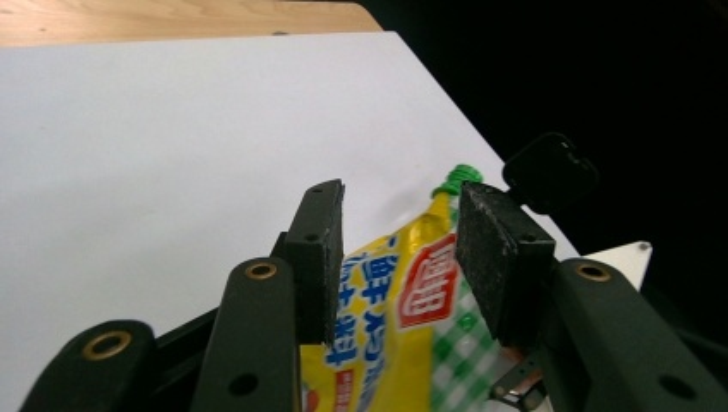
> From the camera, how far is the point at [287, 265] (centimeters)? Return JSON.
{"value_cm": 7.6}
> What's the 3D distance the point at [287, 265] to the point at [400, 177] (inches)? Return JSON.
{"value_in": 15.2}
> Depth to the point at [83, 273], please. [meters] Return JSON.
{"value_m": 0.226}
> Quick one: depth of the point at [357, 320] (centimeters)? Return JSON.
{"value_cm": 16.4}
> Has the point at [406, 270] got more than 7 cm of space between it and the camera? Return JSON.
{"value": true}
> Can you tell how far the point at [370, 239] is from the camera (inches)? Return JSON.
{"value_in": 14.8}
